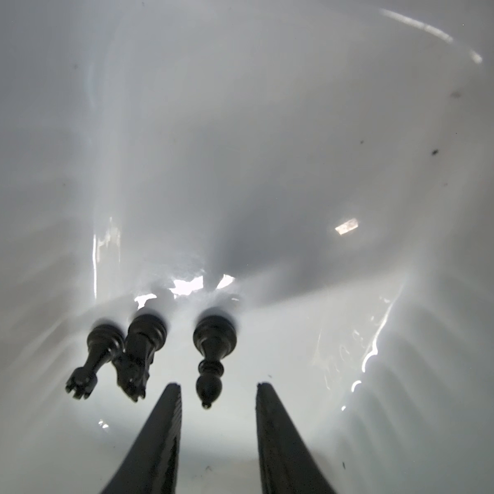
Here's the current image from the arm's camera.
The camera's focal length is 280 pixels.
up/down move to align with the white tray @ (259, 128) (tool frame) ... 8 cm up
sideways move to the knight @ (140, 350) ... 3 cm left
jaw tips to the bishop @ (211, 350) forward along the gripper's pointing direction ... 2 cm
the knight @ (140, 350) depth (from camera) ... 12 cm
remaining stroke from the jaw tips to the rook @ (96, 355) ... 3 cm
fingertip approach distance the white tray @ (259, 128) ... 4 cm
